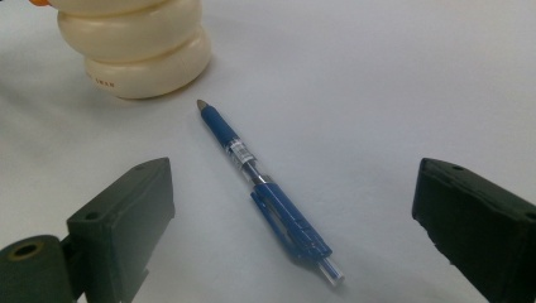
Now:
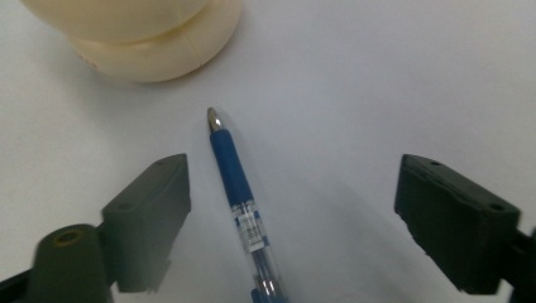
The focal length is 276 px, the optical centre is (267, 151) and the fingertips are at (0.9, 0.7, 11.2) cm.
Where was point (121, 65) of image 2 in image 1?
[126, 79]
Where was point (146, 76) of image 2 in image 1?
[145, 89]
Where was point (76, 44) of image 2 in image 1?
[88, 65]
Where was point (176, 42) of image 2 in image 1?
[170, 61]
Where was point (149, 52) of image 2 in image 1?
[149, 69]
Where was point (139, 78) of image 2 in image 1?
[137, 93]
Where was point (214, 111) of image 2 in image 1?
[202, 101]
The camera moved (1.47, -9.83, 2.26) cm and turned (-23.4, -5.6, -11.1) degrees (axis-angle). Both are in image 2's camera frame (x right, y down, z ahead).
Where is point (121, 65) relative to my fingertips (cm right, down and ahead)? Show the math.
Match in image 1: (126, 79)
Lens distortion: small
With the camera's turn undone = (126, 79) rotated by (23.4, 5.6, 11.1) degrees = (161, -88)
Parallax in y = -88 − 65 = -153 px
Pixels from centre = -88 − 151 = -239 px
Depth = (focal length × move down − pixels from centre × move ahead) ÷ parallax = (276 × (-9.83) − (-239) × 2.26) ÷ (-153) = (-2713.08 − (-540.14)) ÷ (-153) = -2172.94 ÷ (-153) = 14.2 cm
Right of the camera = (x − centre x) × depth ÷ focal length = (121 − 267) × 14.2 ÷ 276 = -7.5 cm
Down from the camera = (y − centre y) × depth ÷ focal length = (65 − 151) × 14.2 ÷ 276 = -4.4 cm
Offset = (right, down, depth) − fingertips = (-7.5, -4.4, 14.2) − (0.9, 0.7, 11.2) = (-8.4, -5.1, 3.0) cm
Would the fingertips close on that exact spot? no
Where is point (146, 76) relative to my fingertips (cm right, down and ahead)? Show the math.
Match in image 1: (145, 89)
Lens distortion: small
With the camera's turn undone = (145, 89) rotated by (23.4, 5.6, 11.1) degrees = (182, -70)
Parallax in y = -70 − 76 = -146 px
Pixels from centre = -70 − 151 = -221 px
Depth = (focal length × move down − pixels from centre × move ahead) ÷ parallax = (276 × (-9.83) − (-221) × 2.26) ÷ (-146) = (-2713.08 − (-499.46)) ÷ (-146) = -2213.62 ÷ (-146) = 15.2 cm
Right of the camera = (x − centre x) × depth ÷ focal length = (146 − 267) × 15.2 ÷ 276 = -6.7 cm
Down from the camera = (y − centre y) × depth ÷ focal length = (76 − 151) × 15.2 ÷ 276 = -4.1 cm
Offset = (right, down, depth) − fingertips = (-6.7, -4.1, 15.2) − (0.9, 0.7, 11.2) = (-7.6, -4.8, 4.0) cm
Would the fingertips close on that exact spot? no
